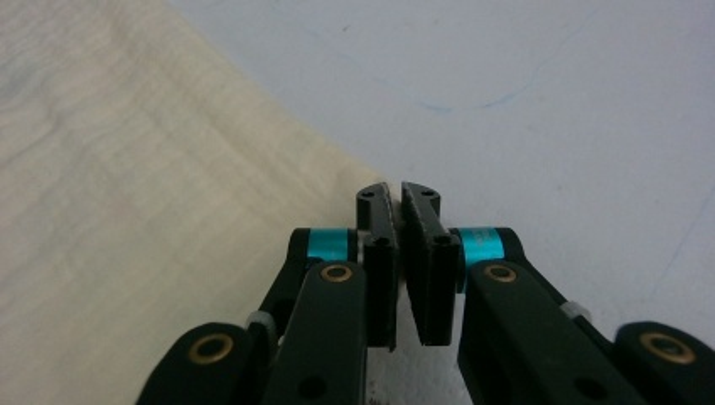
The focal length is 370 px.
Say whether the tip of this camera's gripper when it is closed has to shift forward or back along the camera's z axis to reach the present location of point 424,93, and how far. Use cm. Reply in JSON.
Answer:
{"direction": "forward", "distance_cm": 3.1}

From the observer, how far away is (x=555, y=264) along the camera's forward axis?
112mm

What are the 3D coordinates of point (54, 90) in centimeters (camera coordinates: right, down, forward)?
(-12.2, -4.5, 14.7)

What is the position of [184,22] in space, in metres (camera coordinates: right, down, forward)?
(-0.078, -0.081, 0.165)

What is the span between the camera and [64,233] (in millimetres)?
119

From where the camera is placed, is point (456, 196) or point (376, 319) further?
point (456, 196)

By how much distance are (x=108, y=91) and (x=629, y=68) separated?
21.1 cm

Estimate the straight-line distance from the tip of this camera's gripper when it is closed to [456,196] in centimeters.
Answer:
2.8

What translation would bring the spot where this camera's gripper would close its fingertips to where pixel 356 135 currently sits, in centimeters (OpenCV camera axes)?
(-0.9, -3.1, 2.2)

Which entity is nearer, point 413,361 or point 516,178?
point 413,361

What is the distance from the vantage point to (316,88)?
145 mm

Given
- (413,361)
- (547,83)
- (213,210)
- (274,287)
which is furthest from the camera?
(547,83)

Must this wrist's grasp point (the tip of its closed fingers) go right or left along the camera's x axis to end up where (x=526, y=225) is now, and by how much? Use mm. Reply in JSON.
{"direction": "right", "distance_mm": 46}

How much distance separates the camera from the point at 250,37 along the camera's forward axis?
0.523ft

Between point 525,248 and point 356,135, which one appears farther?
point 356,135

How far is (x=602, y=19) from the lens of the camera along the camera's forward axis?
16.2cm

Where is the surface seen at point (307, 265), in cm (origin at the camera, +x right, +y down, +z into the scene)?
(-1.1, 1.4, 8.1)

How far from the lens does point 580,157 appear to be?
0.13 meters

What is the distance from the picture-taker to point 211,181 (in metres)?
0.13

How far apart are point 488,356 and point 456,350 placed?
0.04 meters

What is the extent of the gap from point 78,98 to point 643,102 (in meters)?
0.22

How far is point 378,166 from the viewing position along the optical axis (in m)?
0.13

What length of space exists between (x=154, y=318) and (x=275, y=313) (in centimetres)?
5.8

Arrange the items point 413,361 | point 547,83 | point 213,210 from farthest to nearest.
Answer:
point 547,83
point 213,210
point 413,361

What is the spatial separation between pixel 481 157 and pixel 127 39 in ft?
0.52

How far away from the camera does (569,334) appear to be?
0.05 m

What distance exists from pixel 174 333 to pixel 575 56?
18.0 centimetres
